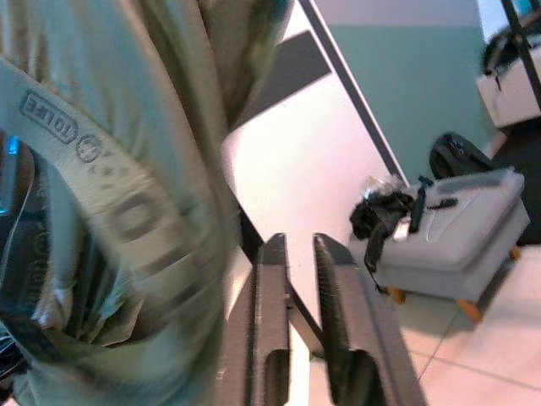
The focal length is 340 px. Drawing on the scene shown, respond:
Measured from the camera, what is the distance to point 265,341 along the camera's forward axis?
67mm

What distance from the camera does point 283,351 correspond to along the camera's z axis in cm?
6.7

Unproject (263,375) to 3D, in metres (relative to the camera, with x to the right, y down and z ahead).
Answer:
(-0.001, 0.033, 0.062)

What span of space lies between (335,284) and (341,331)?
0.012m

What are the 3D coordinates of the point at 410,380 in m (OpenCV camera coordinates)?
(0.026, 0.034, 0.063)

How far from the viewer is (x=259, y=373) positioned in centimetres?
6.2

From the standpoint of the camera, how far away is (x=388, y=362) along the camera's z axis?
6.5 centimetres

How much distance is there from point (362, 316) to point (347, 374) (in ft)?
0.041

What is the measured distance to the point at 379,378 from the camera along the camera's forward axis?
0.064 m

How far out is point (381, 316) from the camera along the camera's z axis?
0.074 metres

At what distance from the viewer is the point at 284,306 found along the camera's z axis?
0.243 feet

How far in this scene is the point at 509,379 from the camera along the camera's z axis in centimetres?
95.2

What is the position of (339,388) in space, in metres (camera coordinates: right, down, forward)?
(0.016, 0.044, 0.077)

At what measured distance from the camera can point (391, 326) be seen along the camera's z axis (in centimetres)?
7.3
